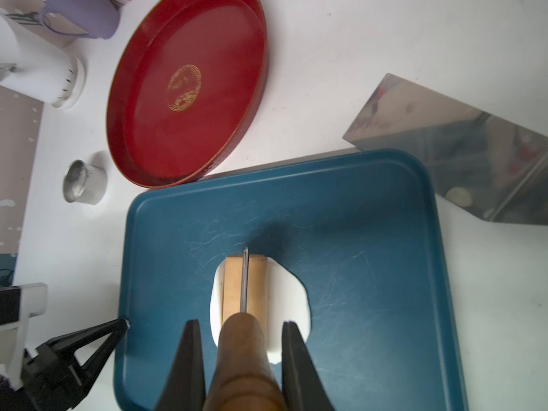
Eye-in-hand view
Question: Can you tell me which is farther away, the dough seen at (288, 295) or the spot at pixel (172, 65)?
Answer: spot at pixel (172, 65)

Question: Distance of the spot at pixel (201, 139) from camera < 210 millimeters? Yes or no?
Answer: no

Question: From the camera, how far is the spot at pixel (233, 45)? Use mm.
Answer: 313

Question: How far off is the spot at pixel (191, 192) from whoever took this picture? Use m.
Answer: 0.30

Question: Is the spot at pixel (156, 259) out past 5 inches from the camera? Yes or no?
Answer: yes

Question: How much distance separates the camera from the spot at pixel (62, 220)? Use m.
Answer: 0.43

